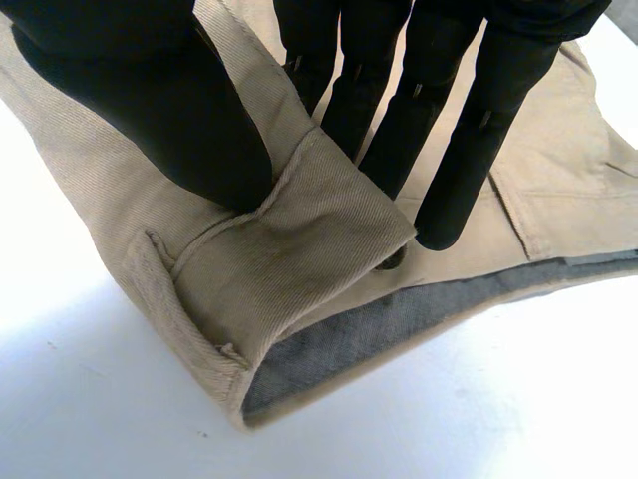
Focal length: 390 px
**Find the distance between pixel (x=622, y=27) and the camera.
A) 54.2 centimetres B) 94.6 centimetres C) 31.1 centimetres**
A

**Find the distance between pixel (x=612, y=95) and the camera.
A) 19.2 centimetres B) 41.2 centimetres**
B

